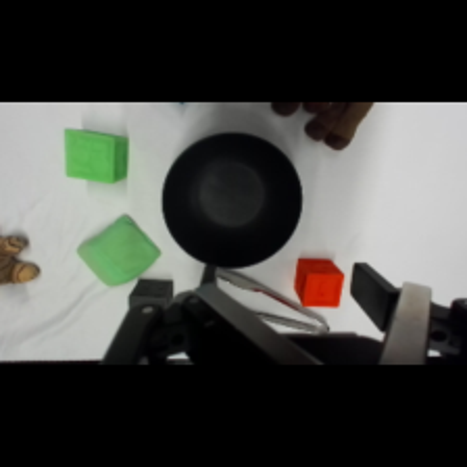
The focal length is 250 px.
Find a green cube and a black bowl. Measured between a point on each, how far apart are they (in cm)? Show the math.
Green cube: pixel (90, 157), depth: about 30.2 cm
Black bowl: pixel (232, 201), depth: about 37.3 cm
Difference in the image plane: about 17.4 cm
Depth difference = 37.3 - 30.2 = 7.1 cm
Total distance = sqrt(difference in the image plane^2 + depth difference^2) = sqrt(17.4^2 + 7.1^2) = 18.8 cm
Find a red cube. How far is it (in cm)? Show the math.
Position in the image: (317, 282)
Edges: (296, 281), (341, 285)
Apparent size = sqrt((341 - 296)^2 + (285 - 281)^2) = 45 px
Actual size: about 6.4 cm
Distance from the camera = focal length * actual size / apparent size = 250 * 6.4 / 45 = 35.6 cm
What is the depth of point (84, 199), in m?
0.367
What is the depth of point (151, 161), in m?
0.355
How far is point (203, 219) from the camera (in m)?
0.375
